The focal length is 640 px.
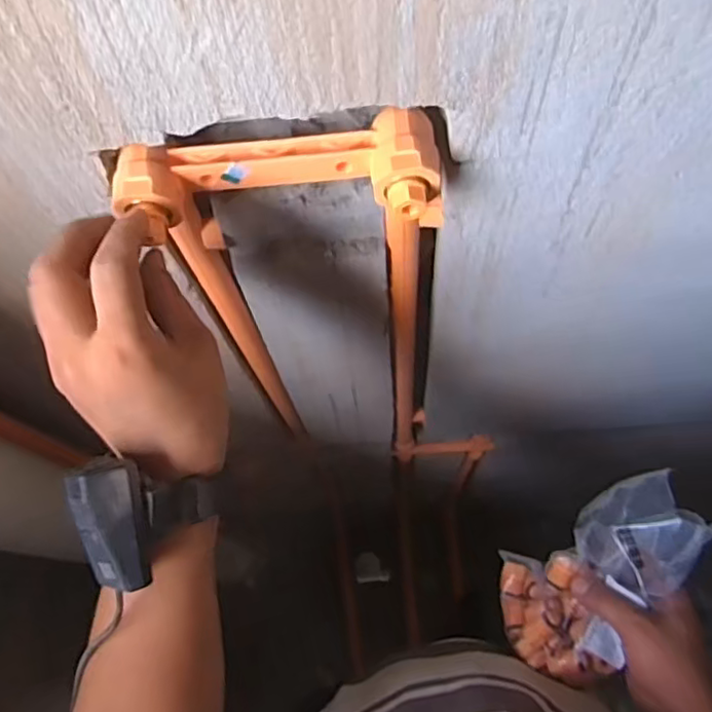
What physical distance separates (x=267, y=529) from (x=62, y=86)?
4.738ft

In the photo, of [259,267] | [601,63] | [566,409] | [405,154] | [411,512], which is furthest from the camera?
[411,512]

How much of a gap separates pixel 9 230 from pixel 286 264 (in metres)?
0.19

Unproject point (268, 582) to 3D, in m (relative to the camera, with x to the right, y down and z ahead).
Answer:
(-0.223, 0.576, 1.619)

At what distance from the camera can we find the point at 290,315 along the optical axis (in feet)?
1.82

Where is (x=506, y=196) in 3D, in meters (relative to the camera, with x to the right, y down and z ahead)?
(0.096, -0.102, 0.414)

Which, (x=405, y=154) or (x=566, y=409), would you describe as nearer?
(x=405, y=154)

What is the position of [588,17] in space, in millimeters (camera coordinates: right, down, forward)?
(104, -151, 290)

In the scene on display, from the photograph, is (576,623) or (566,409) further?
(566,409)

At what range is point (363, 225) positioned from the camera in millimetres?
456

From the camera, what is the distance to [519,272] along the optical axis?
0.51 m

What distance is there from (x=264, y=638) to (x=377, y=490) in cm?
47.4

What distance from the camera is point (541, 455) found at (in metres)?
1.46

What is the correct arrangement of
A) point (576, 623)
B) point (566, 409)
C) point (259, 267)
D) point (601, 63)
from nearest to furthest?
point (601, 63) < point (259, 267) < point (576, 623) < point (566, 409)

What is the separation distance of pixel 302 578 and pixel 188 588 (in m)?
1.30

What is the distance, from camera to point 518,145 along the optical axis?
1.212 ft

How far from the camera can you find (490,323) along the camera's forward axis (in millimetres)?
581

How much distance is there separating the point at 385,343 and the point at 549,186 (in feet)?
0.85

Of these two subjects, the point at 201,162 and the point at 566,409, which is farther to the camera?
the point at 566,409

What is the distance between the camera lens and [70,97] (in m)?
0.32

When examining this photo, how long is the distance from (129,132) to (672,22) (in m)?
0.27

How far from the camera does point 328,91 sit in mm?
322

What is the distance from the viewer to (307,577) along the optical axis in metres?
1.60
